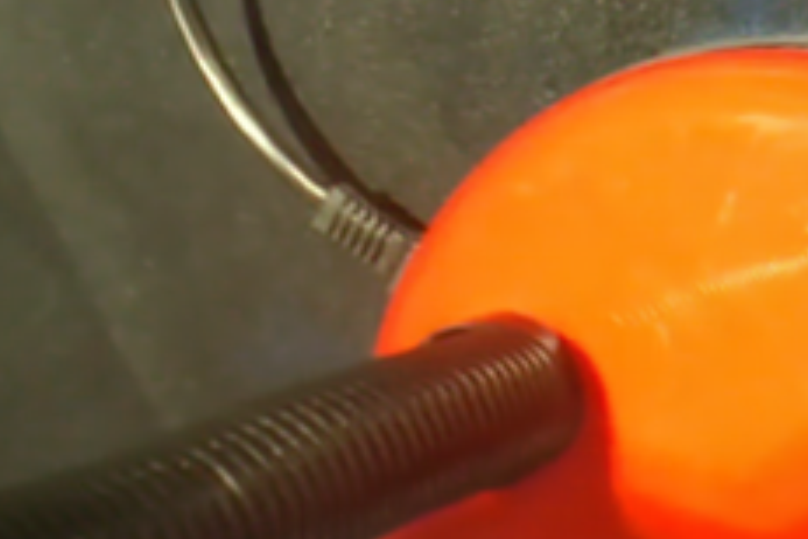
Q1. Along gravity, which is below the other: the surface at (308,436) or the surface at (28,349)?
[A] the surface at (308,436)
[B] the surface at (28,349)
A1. [B] the surface at (28,349)

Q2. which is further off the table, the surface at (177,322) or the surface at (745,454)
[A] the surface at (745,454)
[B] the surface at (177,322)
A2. [A] the surface at (745,454)

